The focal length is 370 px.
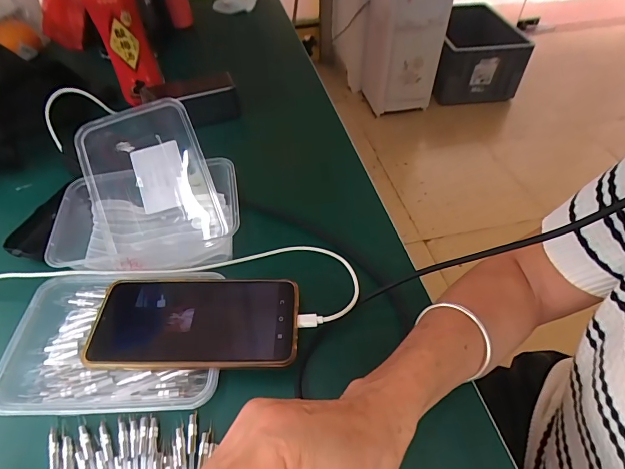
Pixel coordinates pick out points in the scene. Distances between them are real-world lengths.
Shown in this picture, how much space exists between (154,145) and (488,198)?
143.7 cm

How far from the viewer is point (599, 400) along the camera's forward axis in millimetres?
256

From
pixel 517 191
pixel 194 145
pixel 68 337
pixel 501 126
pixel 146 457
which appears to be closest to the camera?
pixel 146 457

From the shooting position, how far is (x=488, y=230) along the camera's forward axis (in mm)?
1413

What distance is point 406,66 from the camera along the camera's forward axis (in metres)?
1.788

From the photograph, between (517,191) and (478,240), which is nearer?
(478,240)

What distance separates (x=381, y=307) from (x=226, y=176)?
0.221m

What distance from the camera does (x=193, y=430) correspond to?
0.284 metres

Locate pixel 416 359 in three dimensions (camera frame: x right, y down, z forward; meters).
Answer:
(0.070, 0.083, 0.249)

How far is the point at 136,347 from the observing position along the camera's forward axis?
289mm

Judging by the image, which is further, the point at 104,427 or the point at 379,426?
the point at 104,427

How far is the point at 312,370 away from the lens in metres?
0.322

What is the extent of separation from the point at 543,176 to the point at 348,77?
1226mm

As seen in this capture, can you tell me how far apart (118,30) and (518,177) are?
164.8cm

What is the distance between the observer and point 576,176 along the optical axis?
1.675m

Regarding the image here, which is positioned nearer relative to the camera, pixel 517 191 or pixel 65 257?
pixel 65 257

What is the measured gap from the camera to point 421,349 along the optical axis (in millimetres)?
256

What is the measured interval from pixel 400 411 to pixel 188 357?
161mm

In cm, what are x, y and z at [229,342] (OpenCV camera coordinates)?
(-6.5, 8.5, 29.3)

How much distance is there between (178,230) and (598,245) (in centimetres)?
38.6

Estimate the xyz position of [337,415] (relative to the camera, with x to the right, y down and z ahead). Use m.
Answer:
(0.013, 0.096, 0.199)

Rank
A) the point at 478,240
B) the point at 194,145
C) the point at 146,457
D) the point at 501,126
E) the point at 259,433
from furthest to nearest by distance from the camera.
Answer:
the point at 501,126 → the point at 478,240 → the point at 194,145 → the point at 146,457 → the point at 259,433

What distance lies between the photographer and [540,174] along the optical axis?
1664 millimetres
